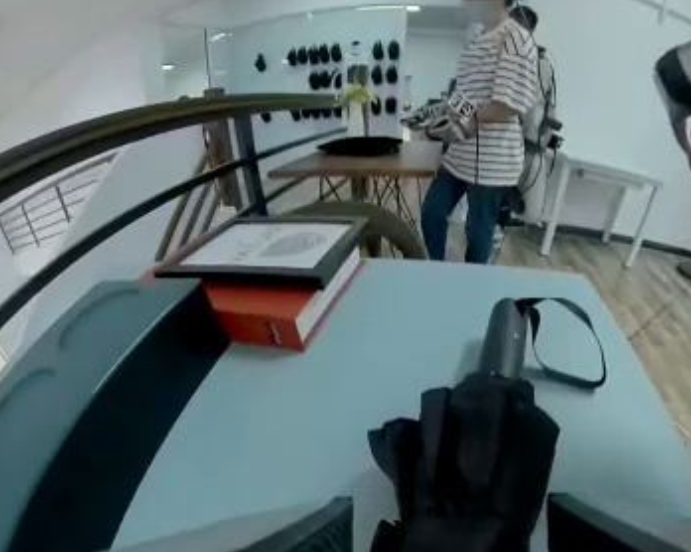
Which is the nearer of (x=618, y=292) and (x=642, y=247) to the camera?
(x=618, y=292)

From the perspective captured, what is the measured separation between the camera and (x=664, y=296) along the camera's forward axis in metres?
1.331

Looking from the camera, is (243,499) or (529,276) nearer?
(243,499)

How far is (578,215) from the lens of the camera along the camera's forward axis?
85.81 inches

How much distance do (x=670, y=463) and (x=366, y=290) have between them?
12.63 inches

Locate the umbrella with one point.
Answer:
(471, 471)

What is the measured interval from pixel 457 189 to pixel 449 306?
1.278m

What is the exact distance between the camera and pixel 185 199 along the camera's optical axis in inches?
106.30

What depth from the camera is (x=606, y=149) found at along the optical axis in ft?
6.085

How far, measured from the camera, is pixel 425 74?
3510mm

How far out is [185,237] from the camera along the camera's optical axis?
2667 millimetres

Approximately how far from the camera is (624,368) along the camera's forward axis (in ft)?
0.578

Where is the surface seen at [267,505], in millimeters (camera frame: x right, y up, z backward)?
(-55, -127, -148)

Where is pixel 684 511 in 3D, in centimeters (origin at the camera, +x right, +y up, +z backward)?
(19.7, -13.5, -6.6)

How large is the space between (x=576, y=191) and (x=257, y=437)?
2.893m

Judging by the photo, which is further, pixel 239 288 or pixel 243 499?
pixel 239 288

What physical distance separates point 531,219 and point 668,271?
1813 mm

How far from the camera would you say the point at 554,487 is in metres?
0.115
